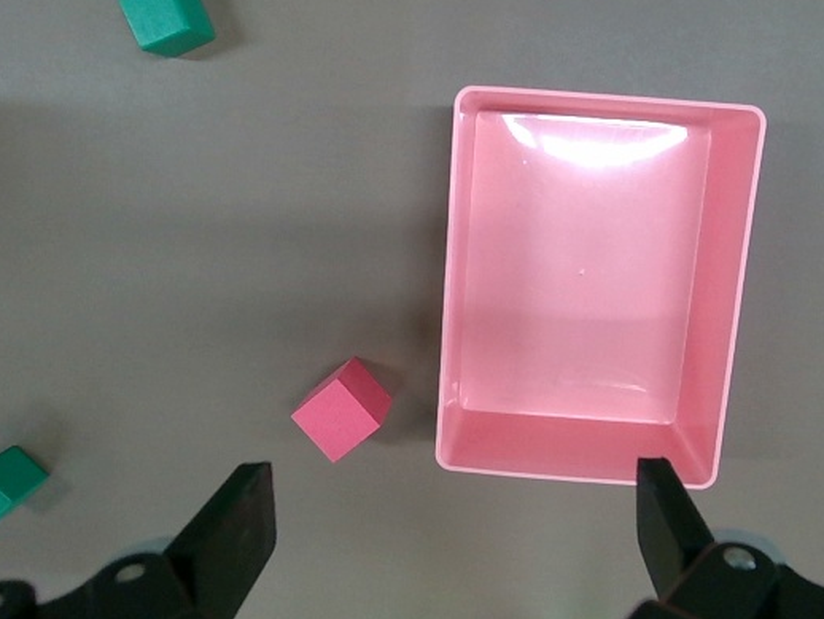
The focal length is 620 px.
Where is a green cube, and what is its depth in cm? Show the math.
Position in the image: (166, 13)
Opposite edges: (134, 31), (201, 0)
Apparent size = √((201 − 134)² + (31 − 0)²) = 74 px
True size ≈ 6.5 cm
Depth = focal length × true size / apparent size = 620 × 6.5 / 74 = 54.5 cm
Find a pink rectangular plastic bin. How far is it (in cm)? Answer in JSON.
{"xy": [597, 234], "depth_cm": 58.5}
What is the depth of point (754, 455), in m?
0.620
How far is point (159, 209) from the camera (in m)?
0.599
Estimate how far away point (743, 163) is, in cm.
49.7
